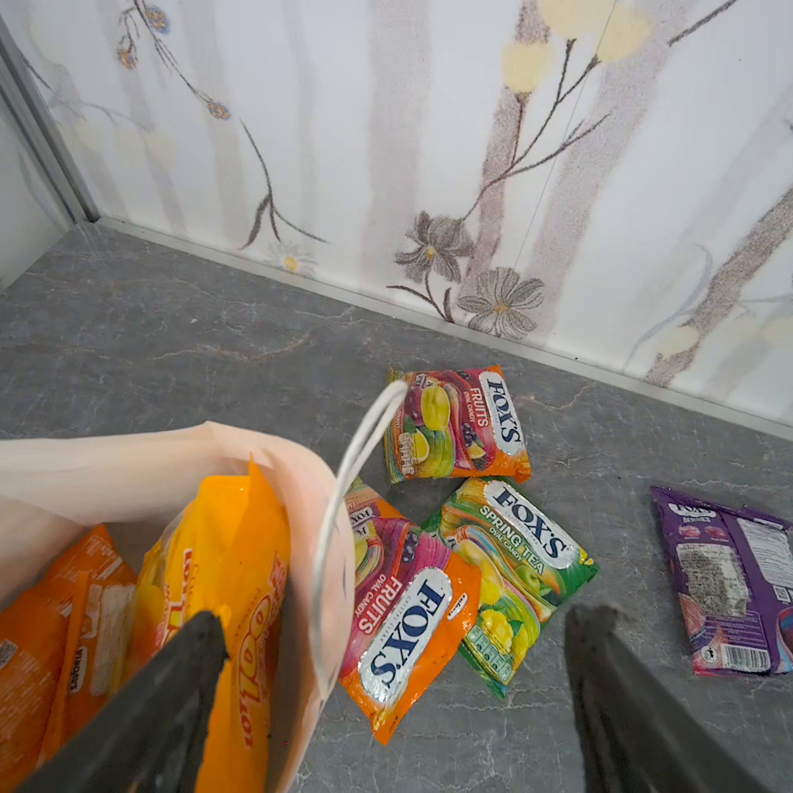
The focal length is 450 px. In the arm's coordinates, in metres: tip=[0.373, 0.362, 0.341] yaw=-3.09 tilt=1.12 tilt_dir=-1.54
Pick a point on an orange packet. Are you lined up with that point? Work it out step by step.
Orange packet: pixel (454, 431)
Going straight down, the gripper lands at: (366, 719)
Error right in the picture ≈ 0.080 m
Error up in the picture ≈ 0.220 m
Picture right, in the arm's axes = (cos(yaw), sin(yaw)) = (cos(-3.09), sin(-3.09)) = (-0.999, -0.052)
Picture up, in the arm's axes = (-sin(yaw), cos(yaw)) = (0.052, -0.999)
Move = error right × picture right + error up × picture up = 0.080 × (-0.999, -0.052) + 0.220 × (0.052, -0.999) = (-0.068, -0.224) m
Goal = tip + move = (0.373, 0.362) + (-0.068, -0.224) = (0.305, 0.138) m
Length of the move = √((-0.068)² + (-0.224)²) = 0.234 m
Lined up (within 0.02 m)? 0.234 ≥ 0.02, so no
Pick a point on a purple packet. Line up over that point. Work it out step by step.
Purple packet: pixel (754, 626)
Going straight down, the gripper lands at: (366, 719)
Error right in the picture ≈ 0.323 m
Error up in the picture ≈ 0.064 m
Picture right, in the arm's axes = (cos(yaw), sin(yaw)) = (cos(-3.09), sin(-3.09)) = (-0.999, -0.052)
Picture up, in the arm's axes = (-sin(yaw), cos(yaw)) = (0.052, -0.999)
Move = error right × picture right + error up × picture up = 0.323 × (-0.999, -0.052) + 0.064 × (0.052, -0.999) = (-0.319, -0.081) m
Goal = tip + move = (0.373, 0.362) + (-0.319, -0.081) = (0.054, 0.281) m
Length of the move = √((-0.319)² + (-0.081)²) = 0.329 m
Lined up before the move (within 0.02 m)? 0.329 ≥ 0.02, so no
